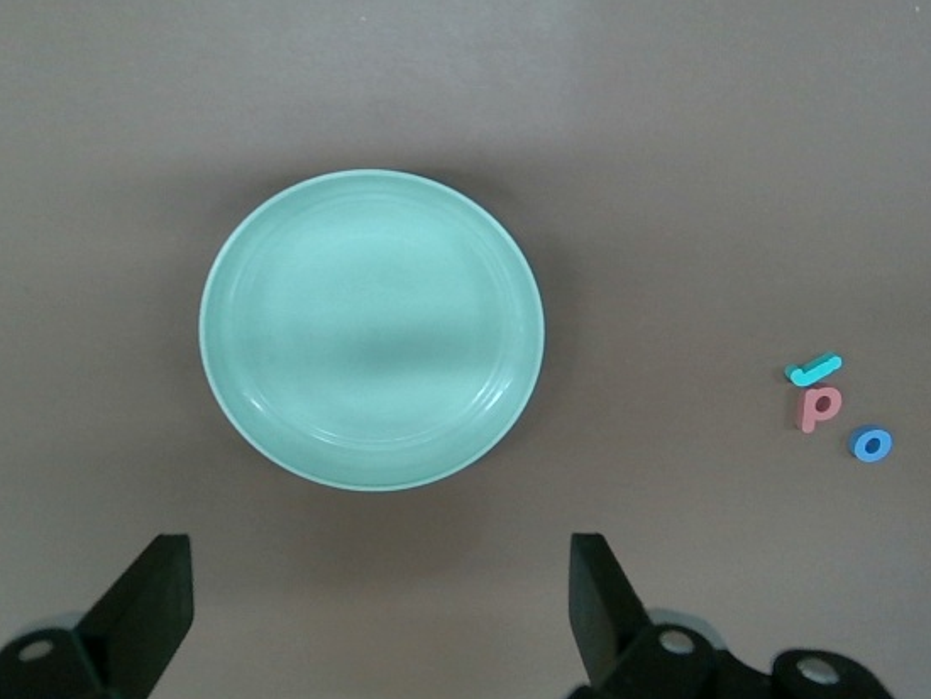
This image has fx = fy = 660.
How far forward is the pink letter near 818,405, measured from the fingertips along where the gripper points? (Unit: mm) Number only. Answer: 262
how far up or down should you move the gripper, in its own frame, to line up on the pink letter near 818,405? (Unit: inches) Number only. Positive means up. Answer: -1.1
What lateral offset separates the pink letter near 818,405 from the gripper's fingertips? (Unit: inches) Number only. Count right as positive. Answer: 10.6
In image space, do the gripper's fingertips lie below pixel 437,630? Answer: no
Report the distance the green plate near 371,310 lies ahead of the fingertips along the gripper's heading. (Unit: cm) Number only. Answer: 23.5
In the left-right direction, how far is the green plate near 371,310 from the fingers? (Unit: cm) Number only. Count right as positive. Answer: -2.1
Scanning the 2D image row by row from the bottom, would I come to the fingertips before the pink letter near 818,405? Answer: yes
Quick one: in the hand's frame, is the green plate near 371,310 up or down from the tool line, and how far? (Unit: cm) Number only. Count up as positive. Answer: 3.7
